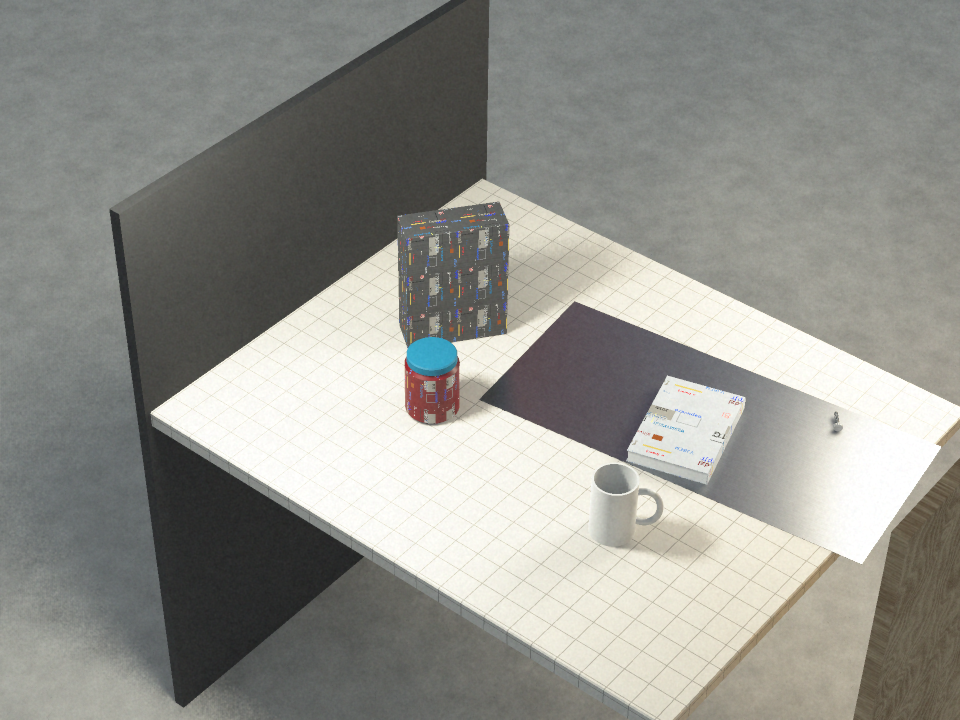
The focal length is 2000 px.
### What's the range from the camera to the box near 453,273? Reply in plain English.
I'd say 10.0 feet.

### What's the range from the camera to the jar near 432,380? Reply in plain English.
I'd say 9.7 feet.

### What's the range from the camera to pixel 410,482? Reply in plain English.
I'd say 9.5 feet.

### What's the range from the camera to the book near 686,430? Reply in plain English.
I'd say 9.7 feet.

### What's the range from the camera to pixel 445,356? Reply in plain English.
I'd say 9.7 feet.

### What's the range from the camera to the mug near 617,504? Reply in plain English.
I'd say 9.1 feet.

